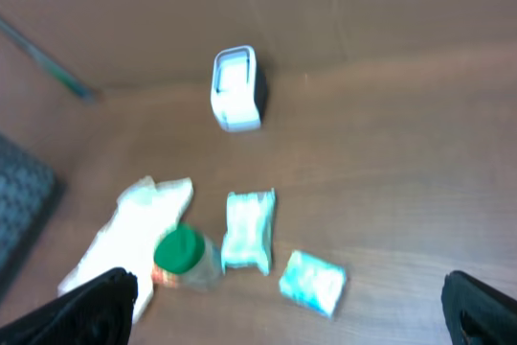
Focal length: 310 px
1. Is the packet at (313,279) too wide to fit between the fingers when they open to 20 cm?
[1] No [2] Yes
1
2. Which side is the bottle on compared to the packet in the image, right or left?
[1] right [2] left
2
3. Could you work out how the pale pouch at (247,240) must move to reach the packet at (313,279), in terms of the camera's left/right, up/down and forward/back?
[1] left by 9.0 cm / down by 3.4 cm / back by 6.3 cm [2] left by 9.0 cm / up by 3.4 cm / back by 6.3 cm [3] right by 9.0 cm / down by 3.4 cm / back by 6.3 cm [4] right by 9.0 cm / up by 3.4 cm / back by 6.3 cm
3
